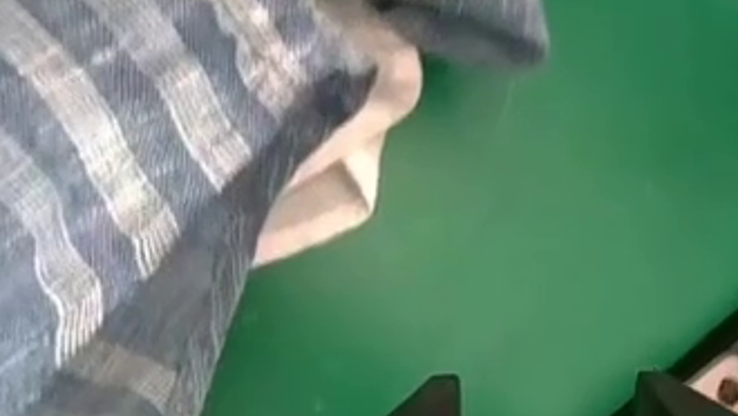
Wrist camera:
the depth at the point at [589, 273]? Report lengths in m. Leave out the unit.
0.244

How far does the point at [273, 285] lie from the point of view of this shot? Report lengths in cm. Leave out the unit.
22.1

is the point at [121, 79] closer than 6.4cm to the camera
No.

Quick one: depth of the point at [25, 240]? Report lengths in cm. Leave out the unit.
12.6

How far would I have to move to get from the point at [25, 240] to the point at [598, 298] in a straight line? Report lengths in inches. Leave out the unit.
7.1

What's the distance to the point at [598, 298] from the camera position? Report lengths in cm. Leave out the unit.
24.4

